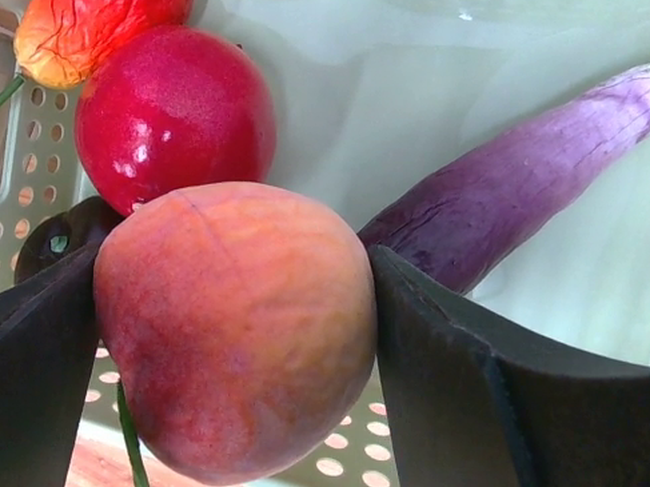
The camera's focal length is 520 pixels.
the depth move for the round red fruit @ <174, 114> to reach the plastic peach, relative to the camera, is closer
In this picture, the round red fruit @ <174, 114> is positioned, with respect to the long purple eggplant, to the left.
In this photo, the way the long purple eggplant must go, left or right, to reach the plastic peach is left.
Considering only the image's vertical axis, the way the plastic peach lies from the round red fruit @ <174, 114> is down.
the long purple eggplant is the destination; in depth from the camera, the plastic peach goes farther
Vertical direction of the plastic peach from the long purple eggplant in the frame: down
